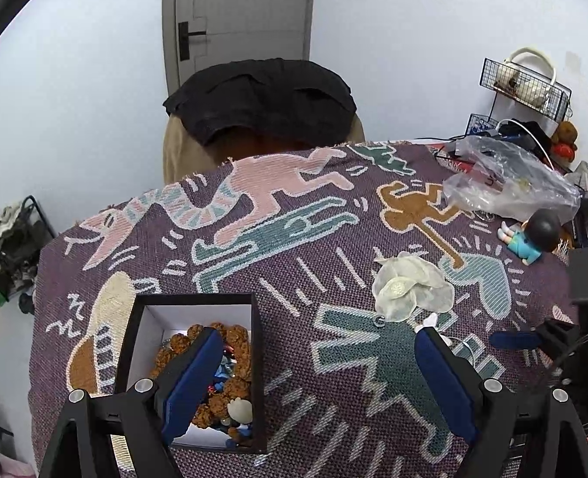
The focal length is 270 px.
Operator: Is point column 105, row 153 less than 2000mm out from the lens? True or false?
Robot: True.
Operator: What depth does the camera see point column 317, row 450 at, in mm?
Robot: Depth: 154mm.
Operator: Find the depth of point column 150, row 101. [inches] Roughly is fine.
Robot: Estimated at 47in.
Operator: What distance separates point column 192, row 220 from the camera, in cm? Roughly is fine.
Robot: 35cm, roughly.
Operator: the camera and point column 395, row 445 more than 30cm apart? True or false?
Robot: False.
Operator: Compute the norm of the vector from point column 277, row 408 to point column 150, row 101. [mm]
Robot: Approximately 1588mm.
